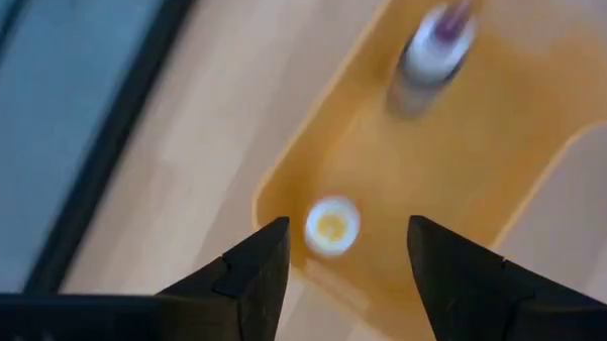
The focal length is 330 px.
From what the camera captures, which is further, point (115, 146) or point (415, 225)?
point (115, 146)

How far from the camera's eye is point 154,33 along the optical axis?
27.4cm

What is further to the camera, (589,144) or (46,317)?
(589,144)

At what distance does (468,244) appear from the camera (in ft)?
0.264

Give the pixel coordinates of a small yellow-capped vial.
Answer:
(331, 228)

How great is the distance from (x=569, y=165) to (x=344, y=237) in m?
0.201

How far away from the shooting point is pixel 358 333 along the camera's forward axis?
252 mm

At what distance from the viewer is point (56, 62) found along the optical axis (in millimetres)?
294

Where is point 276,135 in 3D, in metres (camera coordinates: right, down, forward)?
(-0.022, -0.029, 0.271)

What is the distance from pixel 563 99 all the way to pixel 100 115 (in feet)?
1.137

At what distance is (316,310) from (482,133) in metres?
0.189

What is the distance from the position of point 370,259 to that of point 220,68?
201mm

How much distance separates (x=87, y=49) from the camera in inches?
11.36

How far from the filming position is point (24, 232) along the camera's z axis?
0.919 feet

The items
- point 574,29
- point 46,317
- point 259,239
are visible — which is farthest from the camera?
point 574,29

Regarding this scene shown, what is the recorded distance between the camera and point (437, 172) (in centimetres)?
25.1

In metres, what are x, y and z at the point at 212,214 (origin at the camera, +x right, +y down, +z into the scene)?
(-0.075, 0.037, 0.273)

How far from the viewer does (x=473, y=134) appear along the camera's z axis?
25.0 cm
